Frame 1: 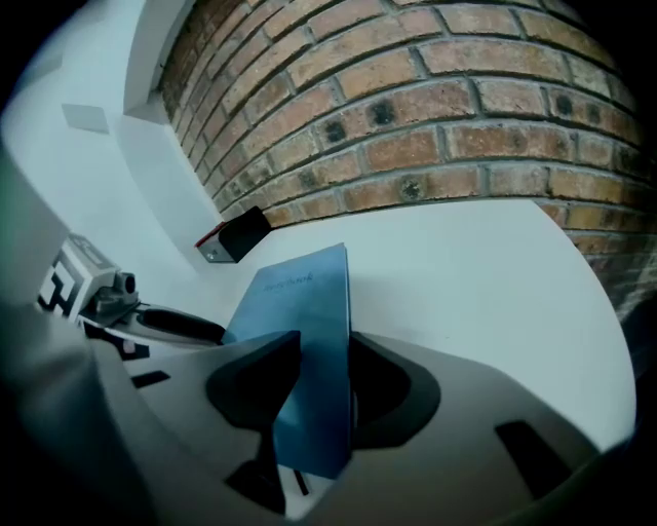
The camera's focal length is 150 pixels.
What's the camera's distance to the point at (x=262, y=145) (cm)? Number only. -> 26.3
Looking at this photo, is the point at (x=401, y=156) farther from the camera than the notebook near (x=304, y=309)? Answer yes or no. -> yes
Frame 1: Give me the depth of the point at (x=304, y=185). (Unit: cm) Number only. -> 29.4
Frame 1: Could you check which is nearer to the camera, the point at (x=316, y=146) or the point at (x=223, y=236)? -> point at (x=316, y=146)
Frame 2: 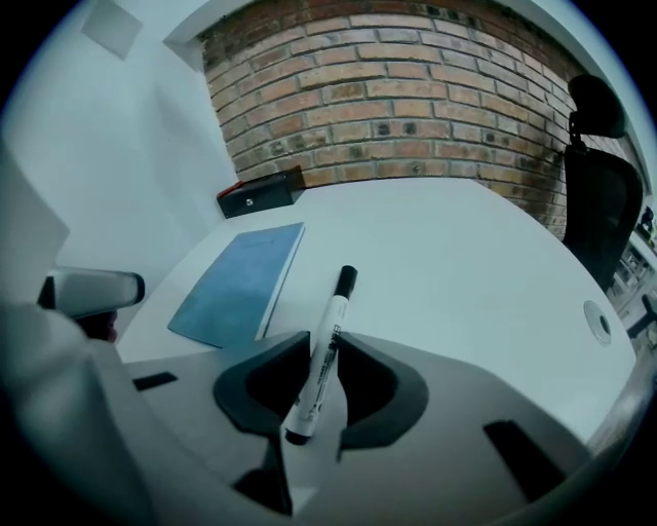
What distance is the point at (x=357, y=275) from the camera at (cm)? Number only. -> 16.8
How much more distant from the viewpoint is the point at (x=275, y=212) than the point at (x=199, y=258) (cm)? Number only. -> 9.4
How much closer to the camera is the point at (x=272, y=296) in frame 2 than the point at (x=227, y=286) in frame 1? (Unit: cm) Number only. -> 11.1
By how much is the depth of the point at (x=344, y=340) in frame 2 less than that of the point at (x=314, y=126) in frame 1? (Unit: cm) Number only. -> 11.8
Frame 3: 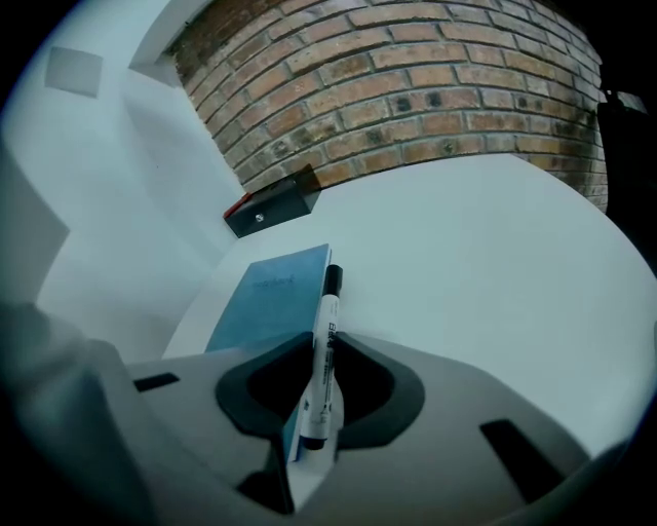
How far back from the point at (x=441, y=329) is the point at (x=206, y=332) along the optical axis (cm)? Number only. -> 9.8
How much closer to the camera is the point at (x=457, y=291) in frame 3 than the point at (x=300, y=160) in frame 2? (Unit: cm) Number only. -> 32.7
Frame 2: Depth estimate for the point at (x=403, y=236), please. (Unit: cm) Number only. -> 20.4
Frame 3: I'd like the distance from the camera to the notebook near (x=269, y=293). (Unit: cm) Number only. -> 17.8
